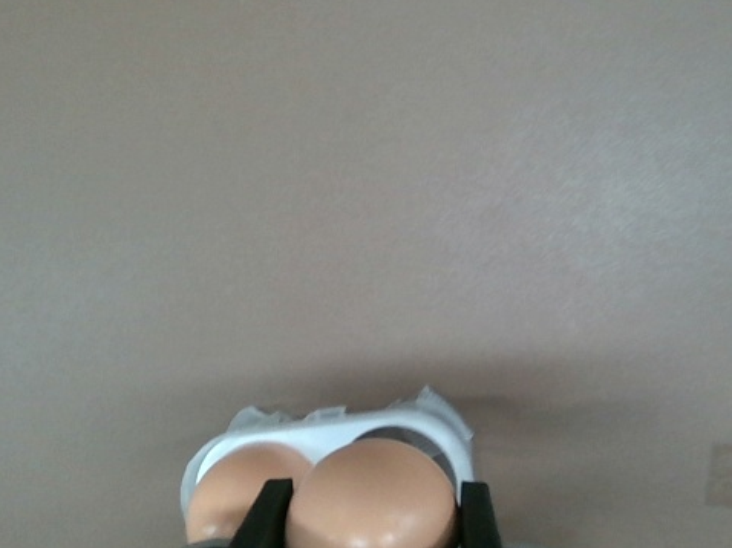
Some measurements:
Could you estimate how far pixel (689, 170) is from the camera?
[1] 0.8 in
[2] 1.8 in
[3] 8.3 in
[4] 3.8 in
3
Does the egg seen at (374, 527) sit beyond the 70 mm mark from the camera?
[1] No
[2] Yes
2
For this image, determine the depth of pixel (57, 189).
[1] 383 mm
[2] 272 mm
2
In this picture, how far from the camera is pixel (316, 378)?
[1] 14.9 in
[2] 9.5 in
2
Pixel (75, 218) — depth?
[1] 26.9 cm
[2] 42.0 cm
1
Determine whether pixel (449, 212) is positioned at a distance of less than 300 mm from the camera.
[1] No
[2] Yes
2
